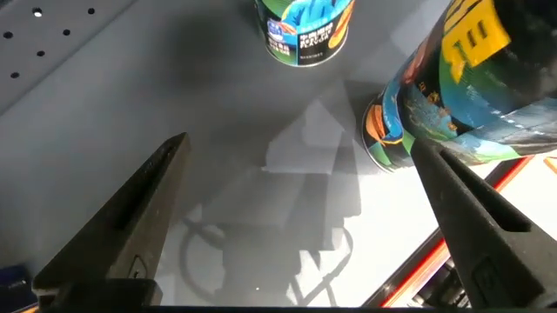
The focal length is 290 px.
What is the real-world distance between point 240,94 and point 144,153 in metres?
0.07

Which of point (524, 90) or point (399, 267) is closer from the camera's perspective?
point (524, 90)

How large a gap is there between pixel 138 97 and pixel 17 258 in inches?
4.66

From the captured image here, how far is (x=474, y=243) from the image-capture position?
0.09 m

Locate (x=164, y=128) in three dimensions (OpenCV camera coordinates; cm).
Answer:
(-7.0, -2.1, 17.6)

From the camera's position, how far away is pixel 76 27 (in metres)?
0.17

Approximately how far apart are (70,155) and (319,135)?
0.15 meters

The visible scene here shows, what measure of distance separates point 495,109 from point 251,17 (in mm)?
156

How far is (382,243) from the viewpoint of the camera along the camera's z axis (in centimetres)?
16.6

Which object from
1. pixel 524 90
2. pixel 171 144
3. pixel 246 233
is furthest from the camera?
pixel 246 233

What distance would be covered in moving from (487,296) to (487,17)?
0.07 meters

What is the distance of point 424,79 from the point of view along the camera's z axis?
10.2 centimetres

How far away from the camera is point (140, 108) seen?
0.582ft

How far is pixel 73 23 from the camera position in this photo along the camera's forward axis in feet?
0.56

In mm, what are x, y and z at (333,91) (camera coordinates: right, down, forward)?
(36, -45, 181)

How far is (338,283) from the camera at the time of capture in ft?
0.54

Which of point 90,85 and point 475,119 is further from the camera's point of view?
point 90,85

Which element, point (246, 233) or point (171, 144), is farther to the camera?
point (246, 233)

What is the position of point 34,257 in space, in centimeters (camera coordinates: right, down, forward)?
(-14.4, 5.7, 16.9)

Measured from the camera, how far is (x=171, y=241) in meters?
0.17

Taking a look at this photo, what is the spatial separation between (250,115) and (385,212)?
0.10 m

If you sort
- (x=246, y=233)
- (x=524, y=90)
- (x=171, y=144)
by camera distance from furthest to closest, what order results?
(x=246, y=233), (x=171, y=144), (x=524, y=90)

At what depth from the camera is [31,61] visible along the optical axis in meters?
0.17
